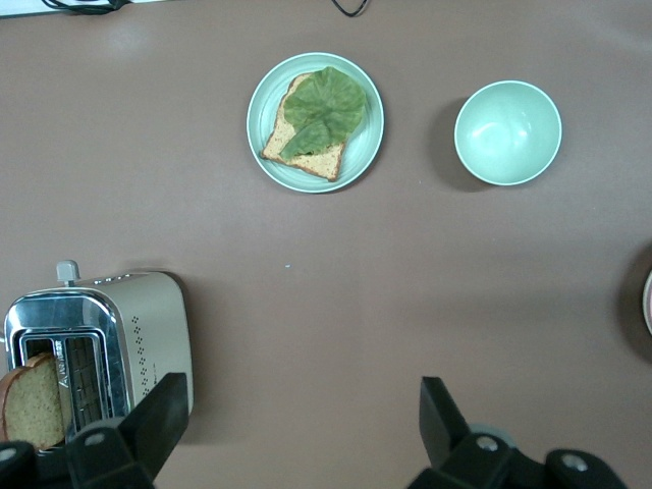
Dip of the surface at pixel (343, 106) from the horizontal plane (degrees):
4°
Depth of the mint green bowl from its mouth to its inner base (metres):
0.033 metres
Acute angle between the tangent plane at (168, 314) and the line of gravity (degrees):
0°
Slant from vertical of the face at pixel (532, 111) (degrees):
44°
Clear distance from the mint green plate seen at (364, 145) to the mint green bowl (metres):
0.097 metres
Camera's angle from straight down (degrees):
8°
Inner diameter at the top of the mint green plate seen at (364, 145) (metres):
0.188 metres
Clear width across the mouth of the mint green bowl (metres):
0.123 metres
